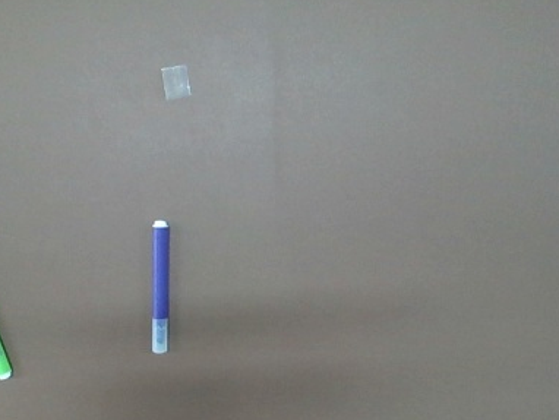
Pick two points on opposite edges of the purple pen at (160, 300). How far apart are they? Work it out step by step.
Real size ~ 13.4 cm
Edges: (160, 220), (160, 353)
Size in the image = 353 - 220 = 133 px
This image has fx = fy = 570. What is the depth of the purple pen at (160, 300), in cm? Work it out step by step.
Depth = focal length * real size / size in the image = 570 * 13.4 / 133 = 57.4 cm
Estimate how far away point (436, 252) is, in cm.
54.4
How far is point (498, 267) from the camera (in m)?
0.543
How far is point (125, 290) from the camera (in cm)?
56.9
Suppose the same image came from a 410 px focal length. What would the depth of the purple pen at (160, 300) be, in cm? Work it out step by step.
Depth = focal length * real size / size in the image = 410 * 13.4 / 133 = 41.3 cm
